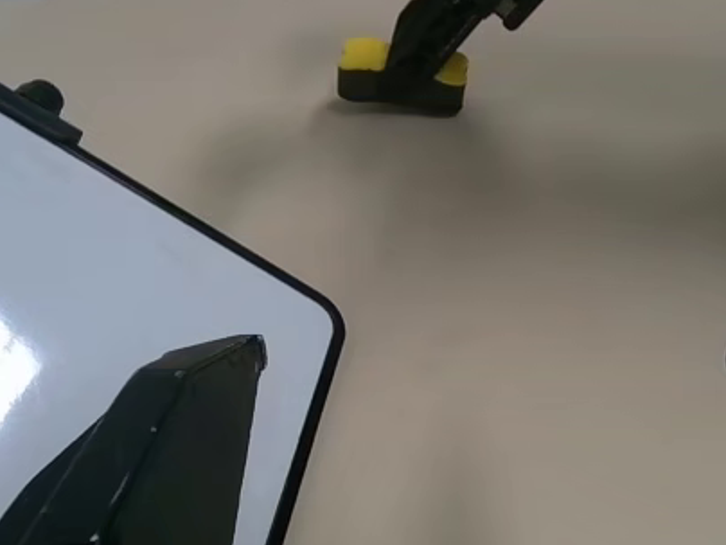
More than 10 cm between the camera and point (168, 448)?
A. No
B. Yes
A
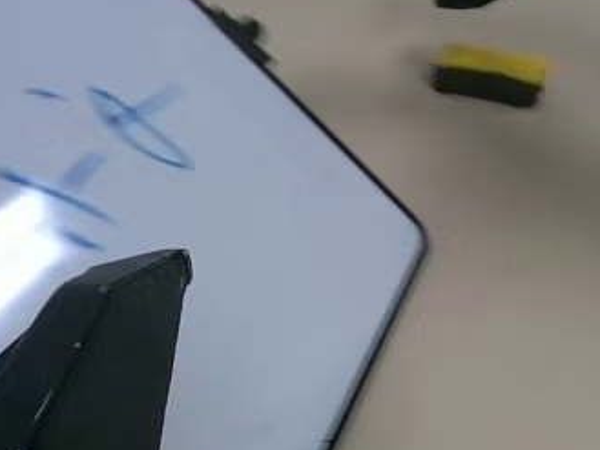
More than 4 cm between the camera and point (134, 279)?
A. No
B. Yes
B
